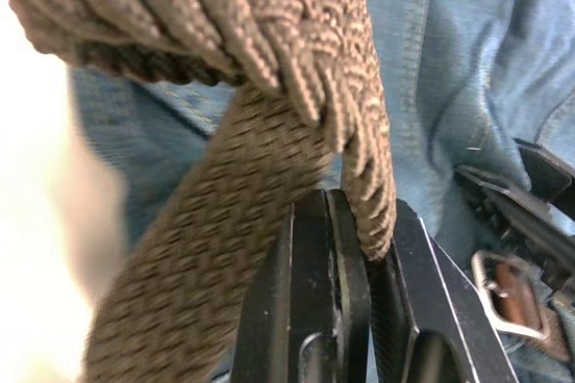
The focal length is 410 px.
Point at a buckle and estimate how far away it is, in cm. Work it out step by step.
Position in the image: (503, 278)
Edge pixels: (497, 253), (519, 335)
Size in pixels = sqrt((519 - 497)^2 + (335 - 253)^2) = 85 px
Real size ≈ 4.2 cm
Distance = focal length * real size / size in pixels = 410 * 4.2 / 85 = 20.3 cm
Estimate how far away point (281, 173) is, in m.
0.09
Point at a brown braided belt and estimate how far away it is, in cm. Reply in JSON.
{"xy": [263, 14], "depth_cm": 5.5}
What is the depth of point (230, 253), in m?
0.09
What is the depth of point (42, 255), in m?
0.12
